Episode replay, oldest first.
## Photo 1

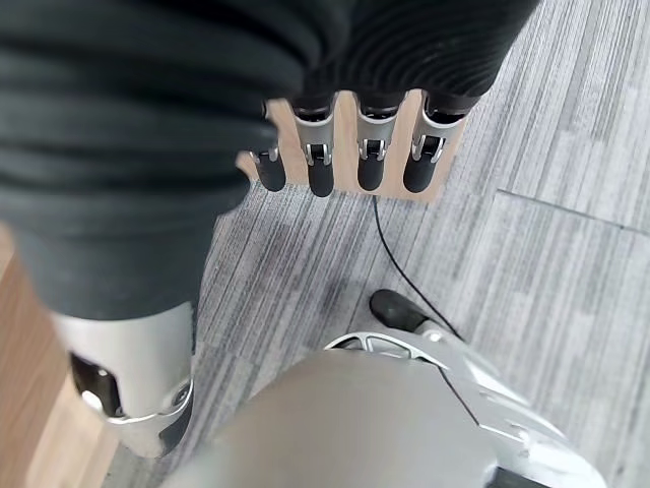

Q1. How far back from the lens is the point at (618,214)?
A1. I'd say 23.1 inches.

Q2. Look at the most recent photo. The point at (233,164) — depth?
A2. Roughly 2.4 inches.

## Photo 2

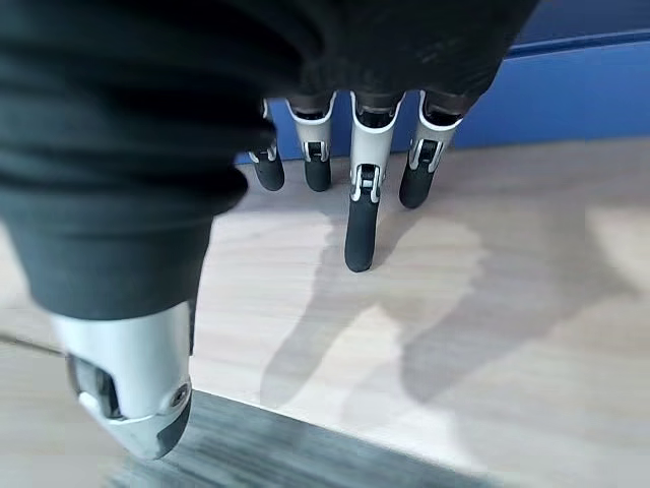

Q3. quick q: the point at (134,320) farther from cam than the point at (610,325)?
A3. no

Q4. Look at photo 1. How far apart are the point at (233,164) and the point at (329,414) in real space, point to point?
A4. Somewhere around 4.5 inches.

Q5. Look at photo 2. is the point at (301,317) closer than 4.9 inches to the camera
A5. no

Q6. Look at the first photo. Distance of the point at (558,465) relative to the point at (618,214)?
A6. They're about 25.8 inches apart.

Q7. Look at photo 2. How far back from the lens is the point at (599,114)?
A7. Its depth is about 5.5 inches.

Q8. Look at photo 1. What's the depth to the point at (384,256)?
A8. That's 25.1 inches.

